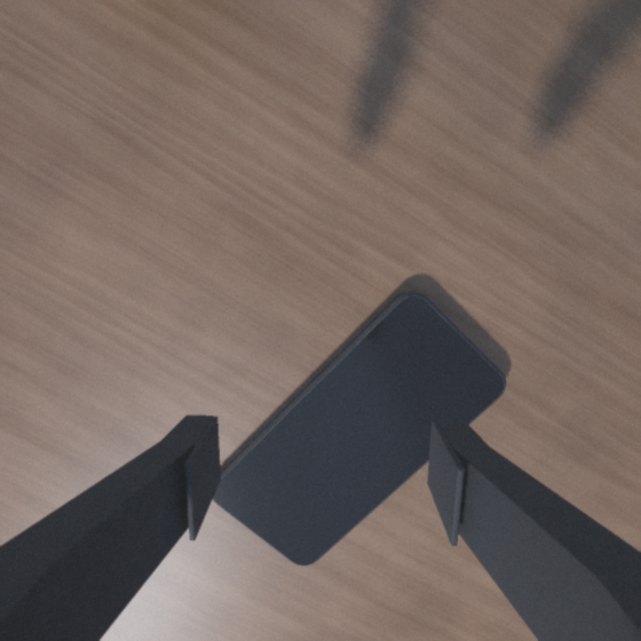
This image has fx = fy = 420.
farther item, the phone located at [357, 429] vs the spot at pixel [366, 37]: The phone located at [357, 429]
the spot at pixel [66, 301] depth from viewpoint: 213 millimeters
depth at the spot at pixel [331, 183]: 202 millimeters
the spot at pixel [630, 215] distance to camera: 208 millimeters
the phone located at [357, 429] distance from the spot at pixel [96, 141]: 190 millimeters
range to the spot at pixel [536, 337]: 222 millimeters
